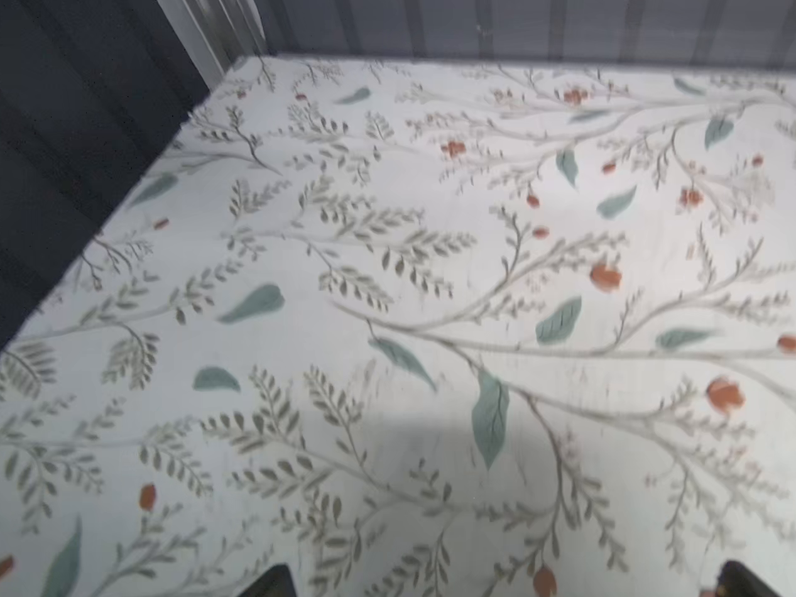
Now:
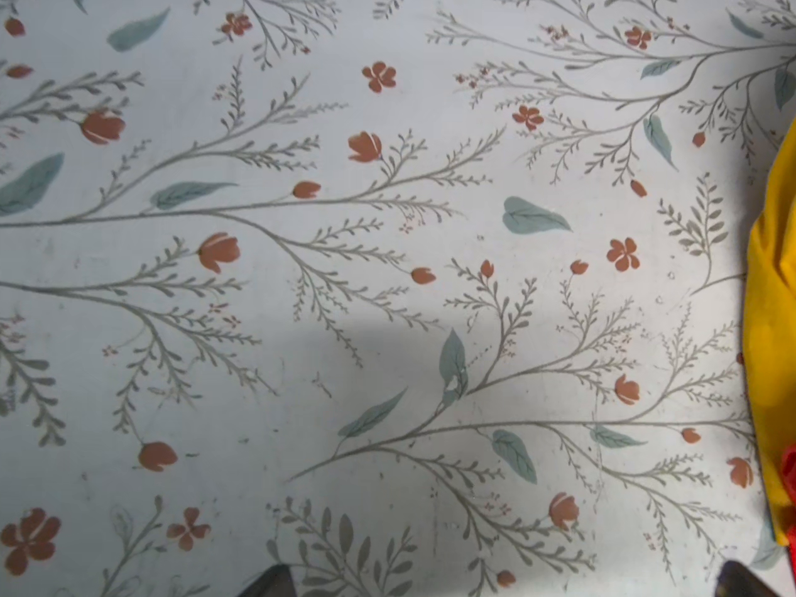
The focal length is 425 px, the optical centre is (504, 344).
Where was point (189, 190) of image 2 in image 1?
[685, 335]
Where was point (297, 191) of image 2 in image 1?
[782, 345]
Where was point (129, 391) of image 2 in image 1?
[675, 526]
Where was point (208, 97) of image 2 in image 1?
[682, 256]
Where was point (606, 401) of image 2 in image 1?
out of view
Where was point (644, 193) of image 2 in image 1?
out of view
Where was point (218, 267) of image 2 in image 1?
[727, 411]
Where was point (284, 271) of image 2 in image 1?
[791, 423]
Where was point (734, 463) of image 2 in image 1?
out of view
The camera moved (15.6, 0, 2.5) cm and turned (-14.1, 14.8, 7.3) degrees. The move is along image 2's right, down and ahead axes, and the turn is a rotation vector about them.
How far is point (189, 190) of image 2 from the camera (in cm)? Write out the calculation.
Same point in image 1: (685, 335)
Lens distortion: small, but non-square pixels can throw off triangulation
Depth by eye ≈ 17.4 cm
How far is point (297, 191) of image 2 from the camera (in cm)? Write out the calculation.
Same point in image 1: (782, 345)
Lens distortion: small, but non-square pixels can throw off triangulation
Depth by eye ≈ 18.1 cm
